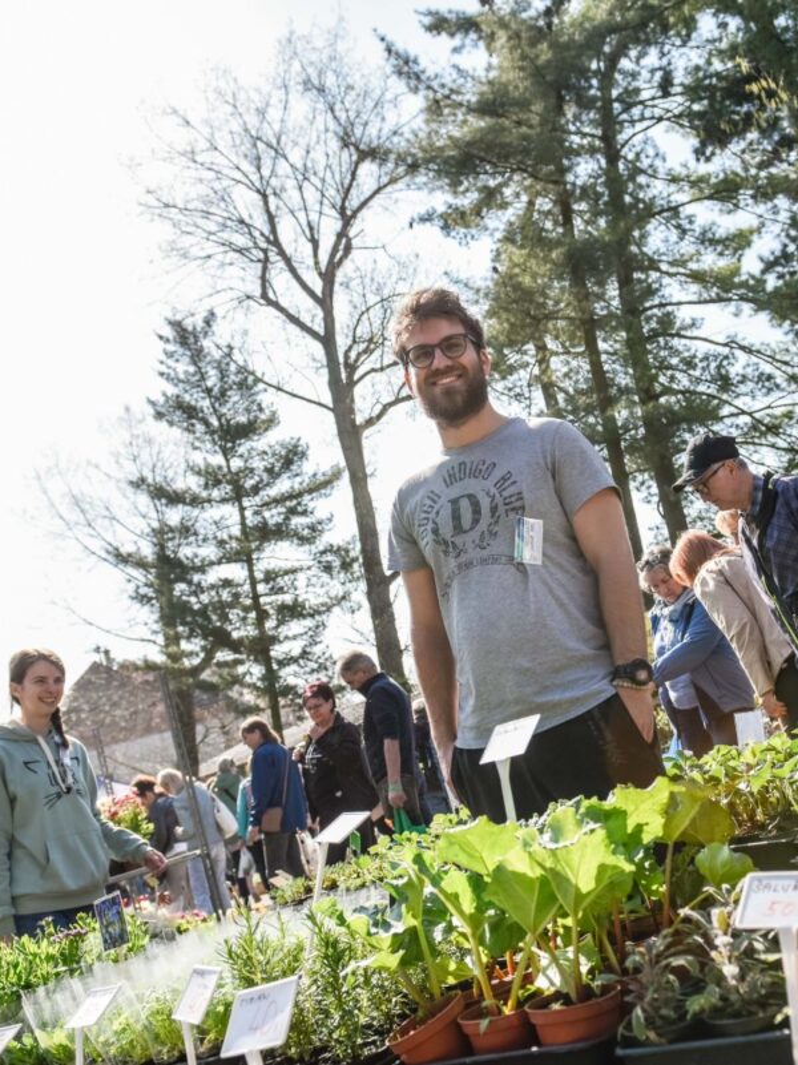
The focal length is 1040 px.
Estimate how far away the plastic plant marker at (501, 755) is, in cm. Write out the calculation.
Edges: (530, 715), (505, 822)
True size parallel to the image plane ≈ 18.1 cm
Apparent size = sqrt((530 - 505)^2 + (822 - 715)^2) = 110 px
Depth = focal length * true size / apparent size = 1040 * 18.1 / 110 = 171.1 cm
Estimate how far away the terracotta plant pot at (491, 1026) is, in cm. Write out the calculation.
Edges: (460, 1029), (531, 1029)
True size parallel to the image plane ≈ 9.8 cm
Apparent size = 531 - 460 = 71 px
Depth = focal length * true size / apparent size = 1040 * 9.8 / 71 = 143.5 cm
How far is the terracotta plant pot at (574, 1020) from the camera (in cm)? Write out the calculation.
Edges: (533, 1030), (623, 1010)
True size parallel to the image plane ≈ 12.2 cm
Apparent size = sqrt((623 - 533)^2 + (1030 - 1010)^2) = 92 px
Depth = focal length * true size / apparent size = 1040 * 12.2 / 92 = 137.9 cm
